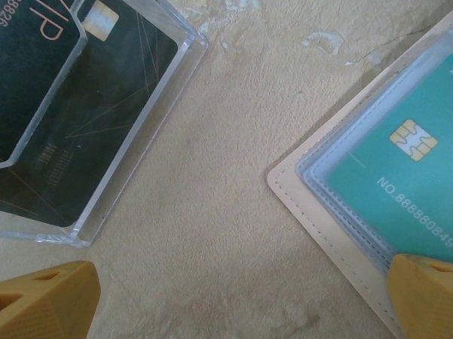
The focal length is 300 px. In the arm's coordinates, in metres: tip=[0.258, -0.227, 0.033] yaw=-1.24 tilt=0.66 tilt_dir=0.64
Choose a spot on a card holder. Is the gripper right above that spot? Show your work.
Card holder: pixel (305, 210)
Going straight down, the gripper lands at: (251, 261)
Gap right in the image ≈ 0.020 m
Gap up in the image ≈ 0.019 m
Image right, in the arm's axes = (cos(yaw), sin(yaw)) = (cos(-1.24), sin(-1.24)) = (0.325, -0.946)
Image up, in the arm's axes = (-sin(yaw), cos(yaw)) = (0.946, 0.325)
Move = gap right * image right + gap up * image up = 0.020 * (0.325, -0.946) + 0.019 * (0.946, 0.325) = (0.024, -0.013) m
Target = tip + move = (0.258, -0.227) + (0.024, -0.013) = (0.282, -0.240) m
Length of the move = sqrt(0.024^2 + (-0.013)^2) = 0.027 m
Lined up (within 0.02 m)? 0.027 >= 0.02, so no
